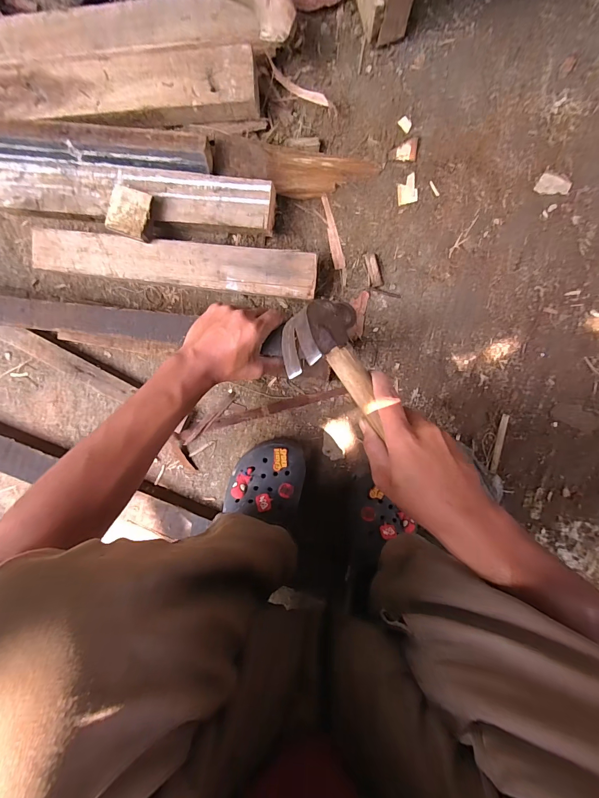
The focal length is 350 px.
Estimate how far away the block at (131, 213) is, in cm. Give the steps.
Opposite edges: (134, 189), (123, 236)
Physical size ~ 6.3 cm
Apparent size = sqrt((134 - 123)**2 + (236 - 189)**2) = 48 px
Depth = focal length * physical size / apparent size = 350 * 6.3 / 48 = 45.9 cm
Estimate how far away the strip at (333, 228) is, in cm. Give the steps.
Opposite edges: (322, 196), (341, 271)
Physical size ~ 11.4 cm
Apparent size = sqrt((341 - 322)**2 + (271 - 196)**2) = 77 px
Depth = focal length * physical size / apparent size = 350 * 11.4 / 77 = 51.8 cm
